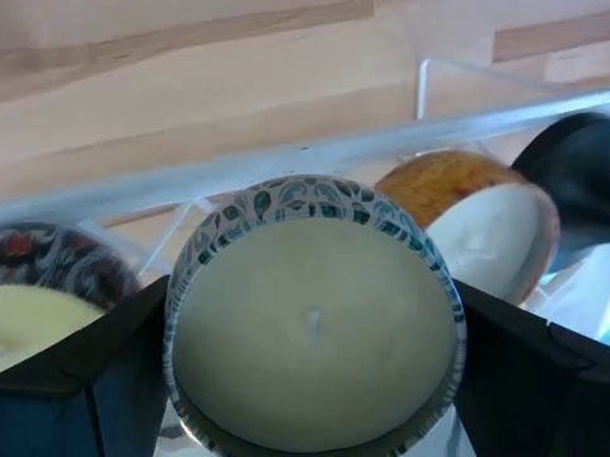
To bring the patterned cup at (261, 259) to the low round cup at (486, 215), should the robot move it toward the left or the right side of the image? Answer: Right.
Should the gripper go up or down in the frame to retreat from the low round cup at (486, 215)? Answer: Down.
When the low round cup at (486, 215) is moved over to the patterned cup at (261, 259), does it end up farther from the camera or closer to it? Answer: Closer.
